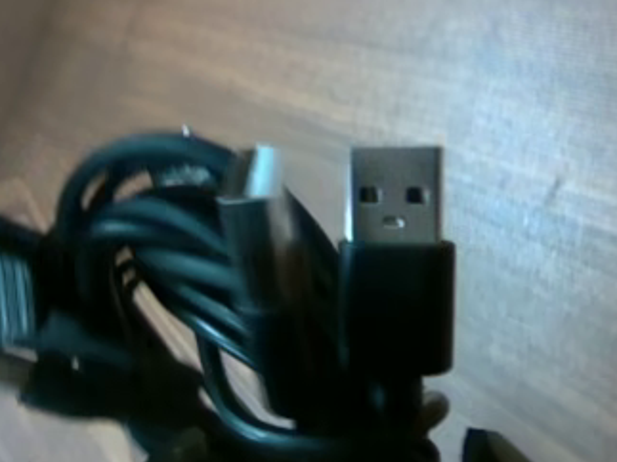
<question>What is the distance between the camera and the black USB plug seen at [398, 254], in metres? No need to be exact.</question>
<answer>0.08 metres</answer>
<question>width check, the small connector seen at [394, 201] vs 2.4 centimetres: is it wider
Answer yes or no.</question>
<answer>no</answer>
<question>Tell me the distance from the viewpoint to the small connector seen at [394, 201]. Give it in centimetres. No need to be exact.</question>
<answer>8 centimetres</answer>
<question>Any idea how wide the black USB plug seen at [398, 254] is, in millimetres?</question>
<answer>15 millimetres</answer>
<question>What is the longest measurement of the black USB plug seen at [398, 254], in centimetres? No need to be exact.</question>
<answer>3 centimetres</answer>
